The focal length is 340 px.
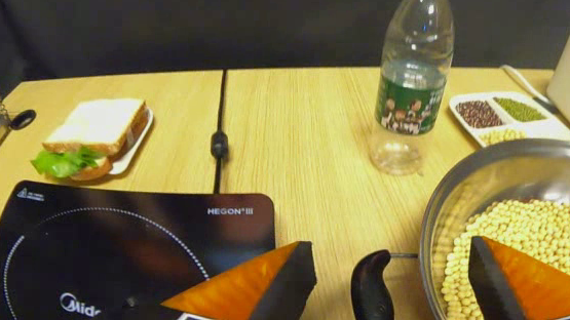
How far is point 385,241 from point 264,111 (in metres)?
0.229

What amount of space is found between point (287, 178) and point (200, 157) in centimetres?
9.3

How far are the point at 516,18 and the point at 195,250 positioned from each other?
0.683 metres

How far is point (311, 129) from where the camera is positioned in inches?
14.18

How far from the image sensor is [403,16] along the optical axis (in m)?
0.183

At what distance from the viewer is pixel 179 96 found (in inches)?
16.61

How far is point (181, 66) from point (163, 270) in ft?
1.515

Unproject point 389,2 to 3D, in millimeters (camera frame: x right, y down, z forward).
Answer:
(163, -297, 466)

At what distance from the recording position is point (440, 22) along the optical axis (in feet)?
0.594

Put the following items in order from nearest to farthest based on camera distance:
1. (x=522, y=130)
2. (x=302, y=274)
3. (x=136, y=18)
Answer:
(x=302, y=274) → (x=522, y=130) → (x=136, y=18)

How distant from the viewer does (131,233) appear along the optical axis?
0.658 ft

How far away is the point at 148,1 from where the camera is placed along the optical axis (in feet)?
1.508

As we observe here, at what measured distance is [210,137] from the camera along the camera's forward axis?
0.352m

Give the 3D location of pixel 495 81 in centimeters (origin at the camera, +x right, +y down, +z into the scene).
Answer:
(34.4, -14.1, 44.5)

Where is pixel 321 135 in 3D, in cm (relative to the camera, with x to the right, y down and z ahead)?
(4.0, -2.9, 35.1)

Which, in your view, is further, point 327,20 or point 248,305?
point 327,20

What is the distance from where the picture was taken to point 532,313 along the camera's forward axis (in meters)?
0.069

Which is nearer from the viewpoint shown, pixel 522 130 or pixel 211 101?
pixel 522 130

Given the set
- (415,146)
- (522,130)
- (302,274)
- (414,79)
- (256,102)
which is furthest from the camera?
(256,102)

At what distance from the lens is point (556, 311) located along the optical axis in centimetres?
6.5

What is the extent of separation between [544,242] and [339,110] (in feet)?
0.925

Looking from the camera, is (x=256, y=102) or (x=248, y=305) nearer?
(x=248, y=305)

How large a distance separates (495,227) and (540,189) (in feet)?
0.215
